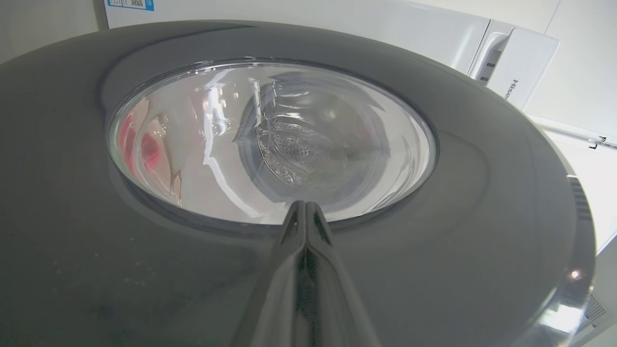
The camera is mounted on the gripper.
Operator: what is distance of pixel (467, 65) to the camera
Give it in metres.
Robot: 0.38 m.
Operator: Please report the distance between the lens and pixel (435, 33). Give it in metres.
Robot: 0.37 m.
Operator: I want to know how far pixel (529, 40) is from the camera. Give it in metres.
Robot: 0.34 m.
